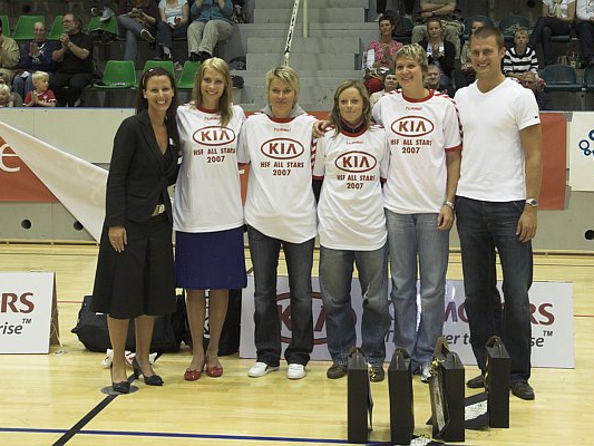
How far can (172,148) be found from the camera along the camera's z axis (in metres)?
4.77

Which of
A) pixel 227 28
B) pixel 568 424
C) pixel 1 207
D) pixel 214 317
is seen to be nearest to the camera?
pixel 568 424

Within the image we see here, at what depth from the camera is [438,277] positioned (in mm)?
4769

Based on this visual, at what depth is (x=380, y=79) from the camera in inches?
342

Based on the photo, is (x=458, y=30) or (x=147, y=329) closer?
(x=147, y=329)

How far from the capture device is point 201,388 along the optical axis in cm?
486

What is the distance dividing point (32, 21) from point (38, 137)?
3766mm

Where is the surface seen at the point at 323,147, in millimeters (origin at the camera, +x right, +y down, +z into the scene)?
(140, -395, 4819)

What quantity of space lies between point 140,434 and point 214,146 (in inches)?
61.4

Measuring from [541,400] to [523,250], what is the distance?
2.58ft

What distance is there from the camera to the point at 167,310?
4.80m

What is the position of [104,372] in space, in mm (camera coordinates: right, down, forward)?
(-1088, 846, 5191)

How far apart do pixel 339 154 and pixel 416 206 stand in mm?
480

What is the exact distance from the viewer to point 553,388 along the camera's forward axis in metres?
4.88

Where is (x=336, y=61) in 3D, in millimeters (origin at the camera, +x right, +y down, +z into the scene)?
(487, -2008, 11450)

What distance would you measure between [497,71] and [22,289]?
317 centimetres

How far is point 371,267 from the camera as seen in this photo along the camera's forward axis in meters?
4.82

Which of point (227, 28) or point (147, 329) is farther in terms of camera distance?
point (227, 28)

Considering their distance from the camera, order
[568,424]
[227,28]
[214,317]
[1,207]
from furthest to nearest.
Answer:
[227,28] → [1,207] → [214,317] → [568,424]

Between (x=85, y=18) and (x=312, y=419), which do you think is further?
(x=85, y=18)

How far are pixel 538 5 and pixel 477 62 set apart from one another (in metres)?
9.04

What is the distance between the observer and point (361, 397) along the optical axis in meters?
3.99

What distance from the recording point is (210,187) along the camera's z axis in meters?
4.86
